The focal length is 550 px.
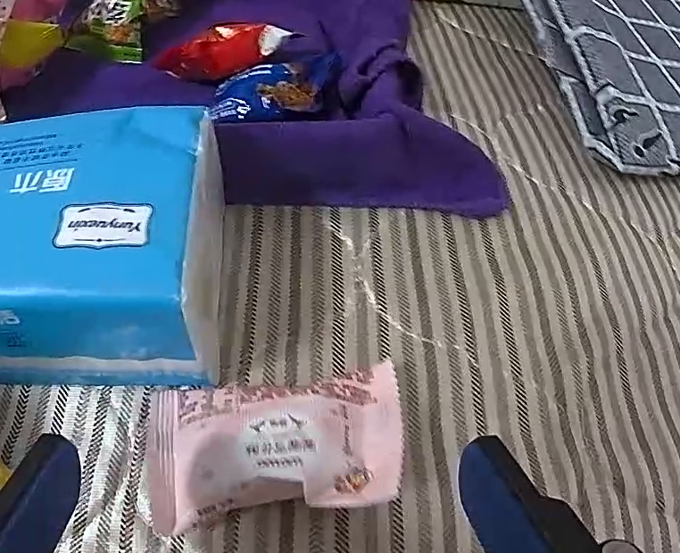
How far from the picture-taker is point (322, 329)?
0.628 ft

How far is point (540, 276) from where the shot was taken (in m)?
0.212

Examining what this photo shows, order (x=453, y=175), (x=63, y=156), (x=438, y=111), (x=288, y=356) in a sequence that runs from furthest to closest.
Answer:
(x=438, y=111) > (x=453, y=175) > (x=288, y=356) > (x=63, y=156)

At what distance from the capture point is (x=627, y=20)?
0.296m

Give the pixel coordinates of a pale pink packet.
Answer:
[278,451]

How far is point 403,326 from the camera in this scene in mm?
195

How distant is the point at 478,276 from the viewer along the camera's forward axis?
0.692 ft

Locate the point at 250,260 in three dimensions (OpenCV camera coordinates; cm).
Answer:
(-3.4, -0.6, 21.0)

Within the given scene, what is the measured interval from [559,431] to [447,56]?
236mm

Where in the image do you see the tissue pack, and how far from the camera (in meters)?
(10,246), 0.133 meters

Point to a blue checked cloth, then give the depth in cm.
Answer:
[635, 51], 27.6 cm

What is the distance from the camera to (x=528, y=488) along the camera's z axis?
92 mm

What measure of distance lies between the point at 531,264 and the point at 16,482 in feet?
0.643

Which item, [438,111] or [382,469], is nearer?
[382,469]

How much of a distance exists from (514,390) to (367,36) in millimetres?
174

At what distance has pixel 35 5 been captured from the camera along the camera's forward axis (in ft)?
0.835

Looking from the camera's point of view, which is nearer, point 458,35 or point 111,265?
point 111,265

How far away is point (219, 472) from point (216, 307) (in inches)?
2.30

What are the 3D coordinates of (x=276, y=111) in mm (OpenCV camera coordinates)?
(-28, -75, 241)

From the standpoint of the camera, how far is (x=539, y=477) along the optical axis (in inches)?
6.35
